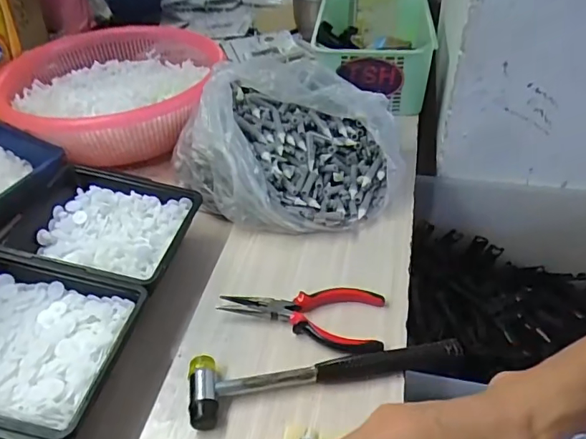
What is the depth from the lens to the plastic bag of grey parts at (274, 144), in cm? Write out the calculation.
Opposite edges: (172, 159), (403, 159)
Physical span parallel to the image plane ~ 28.4 cm
Span in the image = 403 - 172 = 231 px
Focal length ~ 480 px
Distance = focal length * physical span / span in the image = 480 * 28.4 / 231 = 59.0 cm
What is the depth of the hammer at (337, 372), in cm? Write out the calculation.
Opposite edges: (187, 377), (459, 358)
Physical span parallel to the image plane ~ 23.5 cm
Span in the image = sqrt((459 - 187)**2 + (377 - 358)**2) = 273 px
Distance = focal length * physical span / span in the image = 480 * 23.5 / 273 = 41.3 cm
